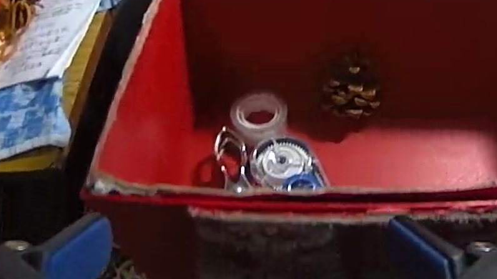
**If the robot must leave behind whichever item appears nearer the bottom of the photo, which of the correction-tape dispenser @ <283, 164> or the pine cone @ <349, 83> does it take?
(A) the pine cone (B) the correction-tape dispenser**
A

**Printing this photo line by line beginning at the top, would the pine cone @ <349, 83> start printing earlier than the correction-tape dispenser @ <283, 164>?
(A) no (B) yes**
B

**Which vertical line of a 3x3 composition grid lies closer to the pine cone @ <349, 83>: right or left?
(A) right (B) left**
A

